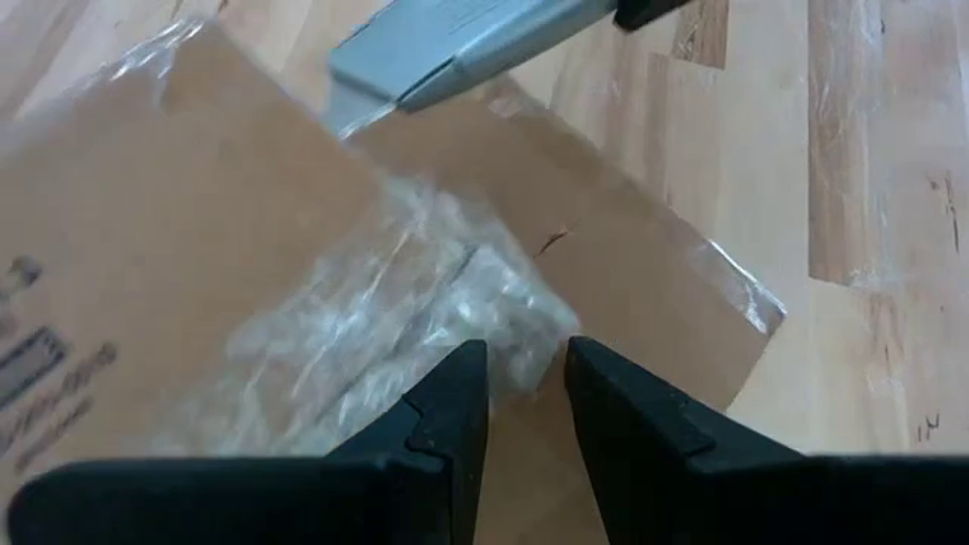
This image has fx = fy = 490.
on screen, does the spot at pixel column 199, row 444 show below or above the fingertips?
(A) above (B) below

(B) below

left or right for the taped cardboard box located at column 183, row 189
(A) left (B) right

(A) left

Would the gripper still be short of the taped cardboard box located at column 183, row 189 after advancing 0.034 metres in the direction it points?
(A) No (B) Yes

(A) No

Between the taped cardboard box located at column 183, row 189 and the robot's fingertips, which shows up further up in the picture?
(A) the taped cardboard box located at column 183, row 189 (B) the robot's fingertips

(A) the taped cardboard box located at column 183, row 189

